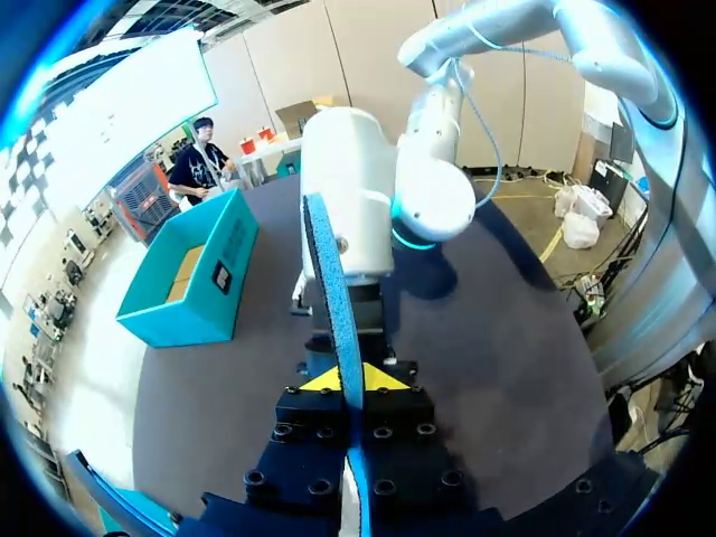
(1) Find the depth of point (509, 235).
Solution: 0.442 m
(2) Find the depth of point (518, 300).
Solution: 0.345 m
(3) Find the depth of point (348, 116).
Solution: 0.210 m
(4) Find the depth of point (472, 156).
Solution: 1.866 m
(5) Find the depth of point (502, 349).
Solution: 0.301 m
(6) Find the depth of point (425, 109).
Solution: 0.327 m
